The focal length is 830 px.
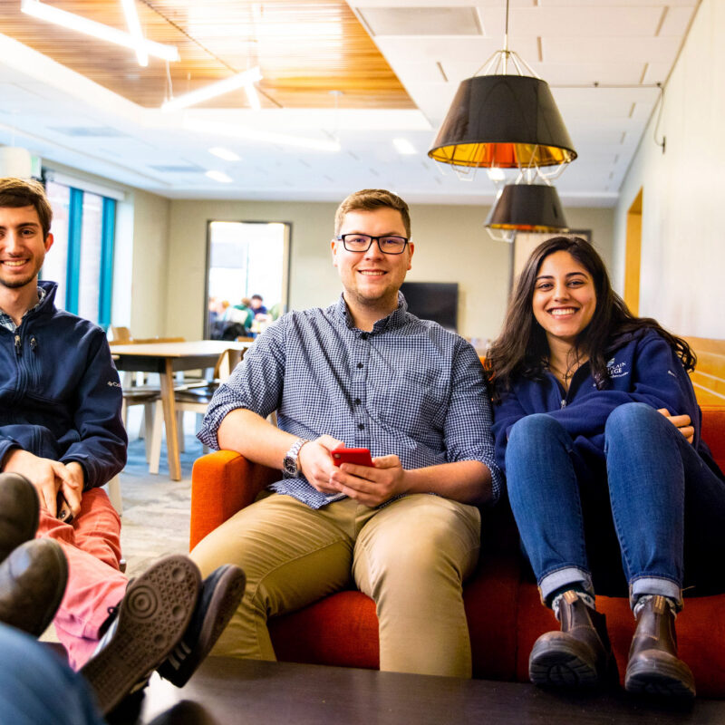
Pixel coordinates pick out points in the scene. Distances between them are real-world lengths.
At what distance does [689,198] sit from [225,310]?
9.53 m

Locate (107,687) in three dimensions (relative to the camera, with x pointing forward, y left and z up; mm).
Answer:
(1128, 345, -440)

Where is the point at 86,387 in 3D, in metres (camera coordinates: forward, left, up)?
(1.97, 0.65, -0.06)

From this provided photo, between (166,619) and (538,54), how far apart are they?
484 cm

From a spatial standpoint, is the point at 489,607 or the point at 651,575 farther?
the point at 489,607

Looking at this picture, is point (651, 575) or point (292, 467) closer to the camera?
point (651, 575)

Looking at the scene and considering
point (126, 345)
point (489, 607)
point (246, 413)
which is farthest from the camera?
point (126, 345)

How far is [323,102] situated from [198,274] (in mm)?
5708

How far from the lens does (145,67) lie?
680cm

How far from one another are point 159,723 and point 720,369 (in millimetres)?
2319

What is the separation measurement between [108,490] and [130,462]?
5.27 ft

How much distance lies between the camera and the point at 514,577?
1.75 meters

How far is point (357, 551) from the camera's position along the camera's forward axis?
176 centimetres

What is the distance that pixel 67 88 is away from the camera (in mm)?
6734

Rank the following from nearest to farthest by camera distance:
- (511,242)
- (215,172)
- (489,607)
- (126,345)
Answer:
(489,607) → (126,345) → (215,172) → (511,242)

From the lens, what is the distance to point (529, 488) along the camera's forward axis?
1522mm

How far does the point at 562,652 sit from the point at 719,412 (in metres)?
1.03

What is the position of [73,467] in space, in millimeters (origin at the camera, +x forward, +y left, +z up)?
(1793, 621, -225)

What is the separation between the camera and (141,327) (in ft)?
40.8

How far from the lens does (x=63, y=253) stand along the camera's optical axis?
35.3 ft

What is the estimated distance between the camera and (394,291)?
6.93ft

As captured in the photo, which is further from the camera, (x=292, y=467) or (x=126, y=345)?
(x=126, y=345)

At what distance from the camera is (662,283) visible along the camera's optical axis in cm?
560
